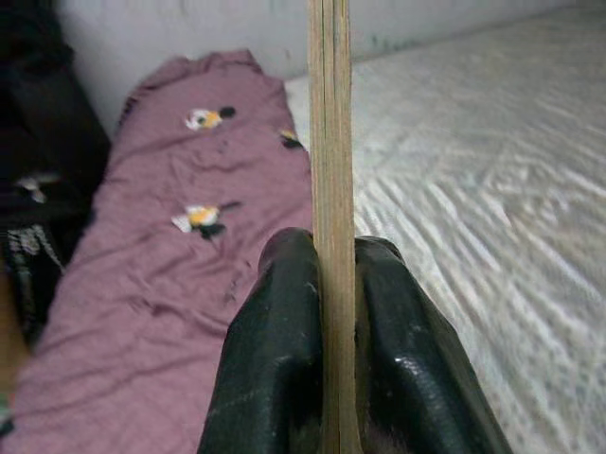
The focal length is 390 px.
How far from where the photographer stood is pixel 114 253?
2.189 feet

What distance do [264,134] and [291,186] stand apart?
229 millimetres

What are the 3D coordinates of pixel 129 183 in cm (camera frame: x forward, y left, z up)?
(85.8, 39.2, 10.2)

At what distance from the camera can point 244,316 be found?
2.65 inches

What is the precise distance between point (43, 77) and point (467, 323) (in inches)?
41.28

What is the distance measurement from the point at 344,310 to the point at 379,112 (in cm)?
94.7

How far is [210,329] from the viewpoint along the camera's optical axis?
0.481 meters

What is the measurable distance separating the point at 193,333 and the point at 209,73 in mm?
933

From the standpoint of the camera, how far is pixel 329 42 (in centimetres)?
8.3

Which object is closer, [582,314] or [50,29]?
[582,314]

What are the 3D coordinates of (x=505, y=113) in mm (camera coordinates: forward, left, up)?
(815, -423, 244)

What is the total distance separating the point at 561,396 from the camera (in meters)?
0.361

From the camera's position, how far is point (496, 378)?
15.13 inches

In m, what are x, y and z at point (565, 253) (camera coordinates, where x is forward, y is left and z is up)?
(0.492, -0.332, -0.031)

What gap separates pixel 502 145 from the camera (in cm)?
72.4

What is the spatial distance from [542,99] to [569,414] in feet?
2.363

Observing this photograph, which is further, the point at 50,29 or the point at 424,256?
the point at 50,29

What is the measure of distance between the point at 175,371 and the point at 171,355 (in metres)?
0.025

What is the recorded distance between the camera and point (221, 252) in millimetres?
609

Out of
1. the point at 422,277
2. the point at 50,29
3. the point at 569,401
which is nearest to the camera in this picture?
the point at 569,401

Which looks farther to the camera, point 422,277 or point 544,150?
point 544,150

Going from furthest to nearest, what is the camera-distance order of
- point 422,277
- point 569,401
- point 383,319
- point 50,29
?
point 50,29
point 422,277
point 569,401
point 383,319

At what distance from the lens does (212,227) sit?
2.150 ft
